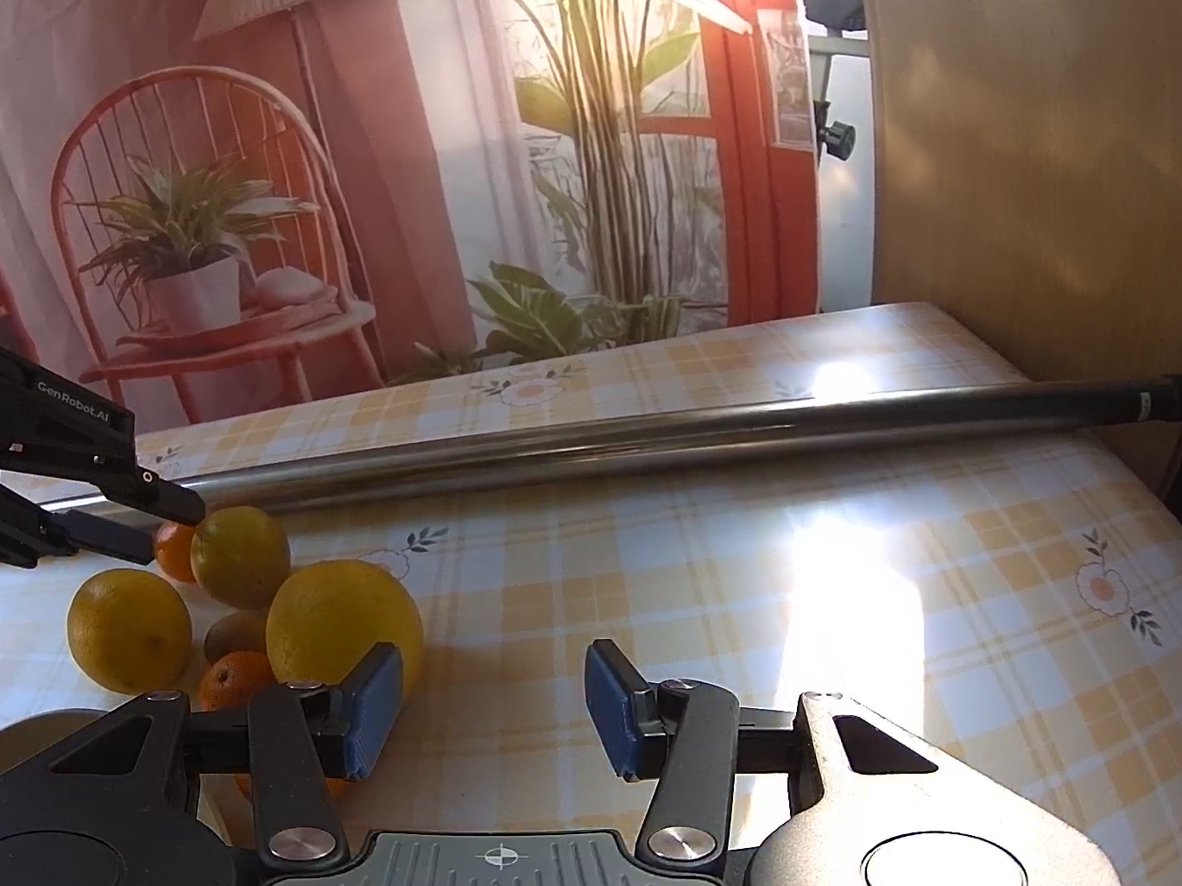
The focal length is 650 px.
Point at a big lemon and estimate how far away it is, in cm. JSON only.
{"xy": [333, 610], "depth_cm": 20.3}
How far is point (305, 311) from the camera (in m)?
0.711
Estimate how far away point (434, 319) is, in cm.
71.4
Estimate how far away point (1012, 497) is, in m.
0.234
